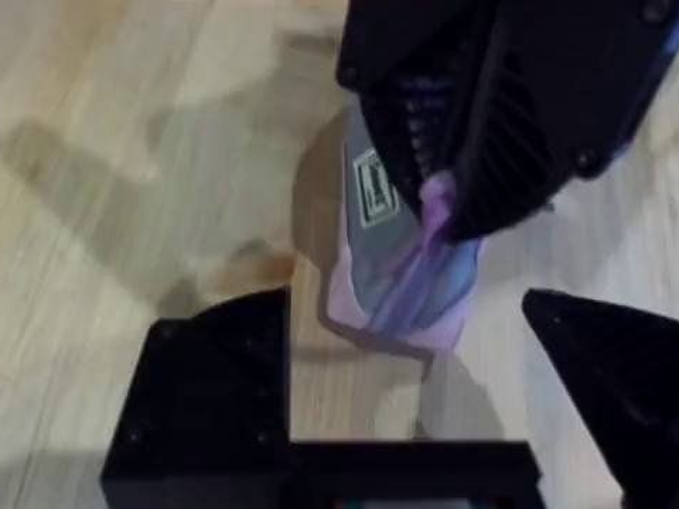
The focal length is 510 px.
Next: the spot at pixel (630, 48) or the spot at pixel (419, 472), which is closer to the camera?
Answer:
the spot at pixel (419, 472)
Give me the depth of the spot at pixel (229, 170). Roughly is fine.
Answer:
12 inches
Depth reading at the spot at pixel (112, 228)? Roughly is fine.
Answer:
10 inches
Measure the spot at pixel (384, 120) to the spot at pixel (545, 62), straight line. Roughly is fine.
Answer:
2 inches
